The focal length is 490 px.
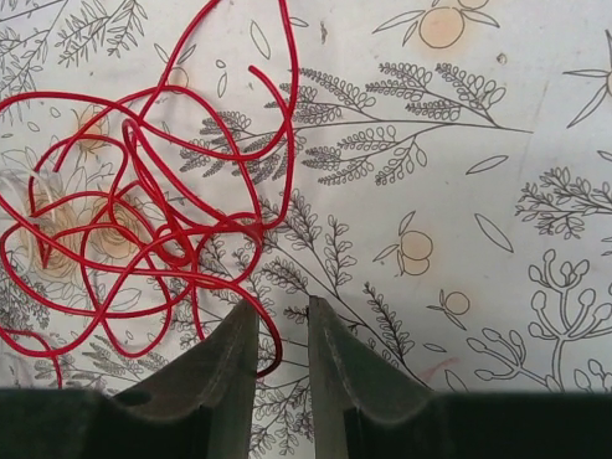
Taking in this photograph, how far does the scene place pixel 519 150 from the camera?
130mm

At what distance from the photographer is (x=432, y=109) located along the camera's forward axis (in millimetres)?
137

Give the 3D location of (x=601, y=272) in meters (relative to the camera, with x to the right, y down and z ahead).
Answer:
(0.075, 0.011, 0.126)

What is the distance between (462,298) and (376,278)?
0.026 meters

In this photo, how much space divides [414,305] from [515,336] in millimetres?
29

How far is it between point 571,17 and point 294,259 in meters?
0.100

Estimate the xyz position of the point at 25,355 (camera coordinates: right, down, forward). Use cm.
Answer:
(-13.6, 6.1, 22.7)

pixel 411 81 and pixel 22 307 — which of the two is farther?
pixel 22 307

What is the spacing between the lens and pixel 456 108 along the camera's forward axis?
0.440 feet

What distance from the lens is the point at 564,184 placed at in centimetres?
12.6

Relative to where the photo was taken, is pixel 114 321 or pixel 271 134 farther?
pixel 114 321

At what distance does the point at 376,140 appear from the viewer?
145 millimetres

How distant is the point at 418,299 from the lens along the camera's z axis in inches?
5.78

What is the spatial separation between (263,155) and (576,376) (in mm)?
112

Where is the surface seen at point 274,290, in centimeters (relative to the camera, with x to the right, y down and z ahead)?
(-1.1, 2.1, 16.7)

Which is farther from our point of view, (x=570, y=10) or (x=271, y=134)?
(x=271, y=134)

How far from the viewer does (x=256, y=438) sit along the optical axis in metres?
0.181

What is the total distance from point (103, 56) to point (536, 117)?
0.151 m

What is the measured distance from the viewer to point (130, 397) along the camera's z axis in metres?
0.073

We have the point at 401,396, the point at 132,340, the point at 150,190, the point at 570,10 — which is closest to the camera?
the point at 401,396

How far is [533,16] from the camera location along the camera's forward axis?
0.405 ft

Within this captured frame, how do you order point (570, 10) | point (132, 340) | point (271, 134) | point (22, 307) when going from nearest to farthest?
point (570, 10) < point (271, 134) < point (132, 340) < point (22, 307)
